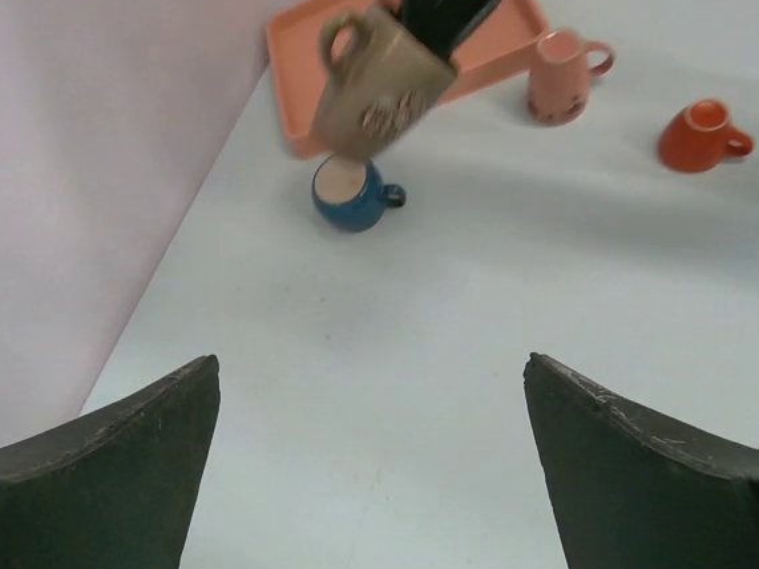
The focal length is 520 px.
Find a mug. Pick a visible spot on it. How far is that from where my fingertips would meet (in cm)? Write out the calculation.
Where the fingertips would meet: at (371, 366), depth ≈ 14.9 cm
Mug: at (561, 71), depth ≈ 54.2 cm
Forward = object depth − fingertip depth = 54.2 − 14.9 = 39.3 cm
Right of the fingertips ≈ 19.5 cm
Down from the fingertips ≈ -26.3 cm
Total distance = √(forward² + right² + down²) = √(39.3² + 19.5² + (-26.3)²) = 51.2 cm
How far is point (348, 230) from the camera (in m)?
0.63
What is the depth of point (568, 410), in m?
0.12
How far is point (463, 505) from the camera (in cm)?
50.5
